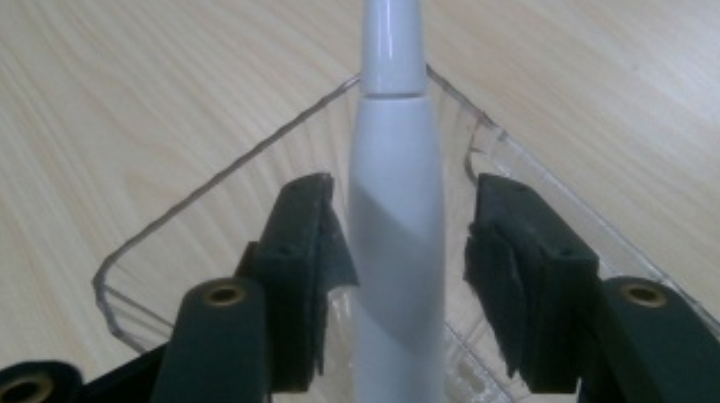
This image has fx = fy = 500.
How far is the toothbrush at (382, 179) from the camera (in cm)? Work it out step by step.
True size ≈ 1.7 cm
Edges: (349, 179), (440, 179)
Size in pixels = 440 - 349 = 91 px
Depth = focal length × true size / size in pixels = 500 × 1.7 / 91 = 9.3 cm
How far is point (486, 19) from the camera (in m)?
0.289
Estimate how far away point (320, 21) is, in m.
0.295
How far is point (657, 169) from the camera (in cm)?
23.5
